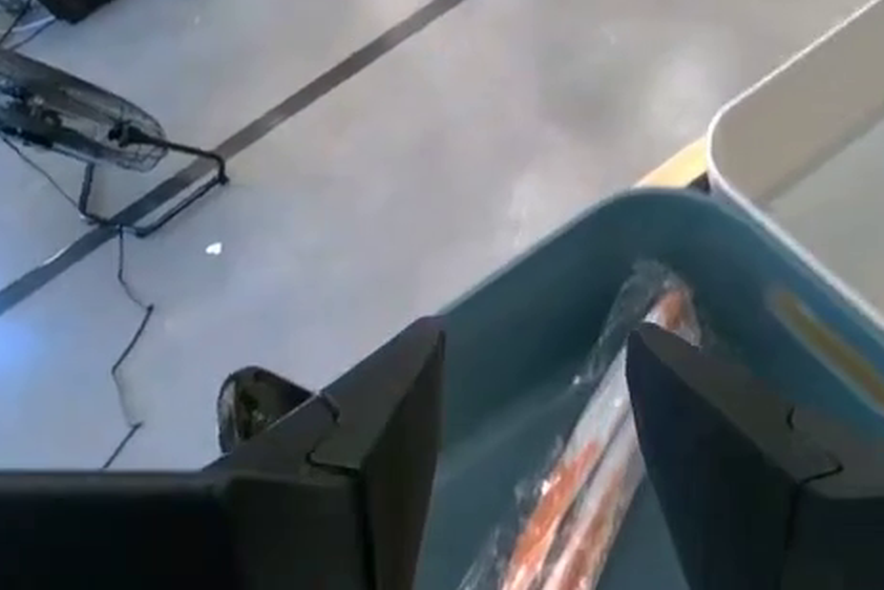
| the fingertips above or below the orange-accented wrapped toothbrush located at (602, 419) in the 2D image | above |
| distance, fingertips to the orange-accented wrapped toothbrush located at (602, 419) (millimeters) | 108 |
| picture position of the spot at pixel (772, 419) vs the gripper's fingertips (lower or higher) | lower |
